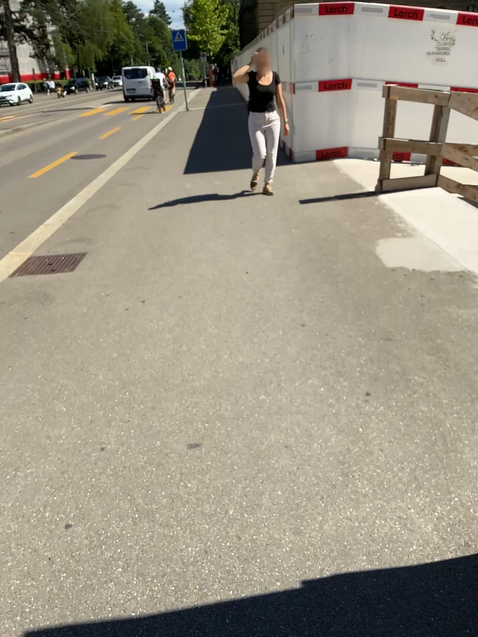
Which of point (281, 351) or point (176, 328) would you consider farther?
point (176, 328)

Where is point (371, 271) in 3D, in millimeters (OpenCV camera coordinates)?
(942, -327, 3824)

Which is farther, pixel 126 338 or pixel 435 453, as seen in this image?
pixel 126 338

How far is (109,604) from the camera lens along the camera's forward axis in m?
1.54

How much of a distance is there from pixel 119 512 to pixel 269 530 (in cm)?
54

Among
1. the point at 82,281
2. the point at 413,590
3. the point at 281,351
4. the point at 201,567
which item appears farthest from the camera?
the point at 82,281

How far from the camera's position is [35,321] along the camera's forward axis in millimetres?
3500

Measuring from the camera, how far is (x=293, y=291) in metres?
3.61

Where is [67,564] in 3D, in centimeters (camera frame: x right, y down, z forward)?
(-55, 79, 170)

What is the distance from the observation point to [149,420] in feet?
7.79

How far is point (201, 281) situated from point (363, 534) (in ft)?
8.13

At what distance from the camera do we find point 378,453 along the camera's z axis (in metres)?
2.07

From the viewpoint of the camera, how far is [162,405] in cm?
248

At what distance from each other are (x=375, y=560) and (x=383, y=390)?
0.94m

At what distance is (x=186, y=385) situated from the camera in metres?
2.62

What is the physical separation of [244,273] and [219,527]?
2.41m

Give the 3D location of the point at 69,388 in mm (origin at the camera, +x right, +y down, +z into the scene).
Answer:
(-861, 362, 2686)

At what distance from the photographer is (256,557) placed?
1.67 metres

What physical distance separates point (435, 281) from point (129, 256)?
97.8 inches

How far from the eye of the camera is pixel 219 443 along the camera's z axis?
7.21 ft

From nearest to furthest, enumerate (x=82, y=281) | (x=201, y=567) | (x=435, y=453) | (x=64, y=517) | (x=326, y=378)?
(x=201, y=567)
(x=64, y=517)
(x=435, y=453)
(x=326, y=378)
(x=82, y=281)

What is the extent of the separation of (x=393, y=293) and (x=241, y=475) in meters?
1.88
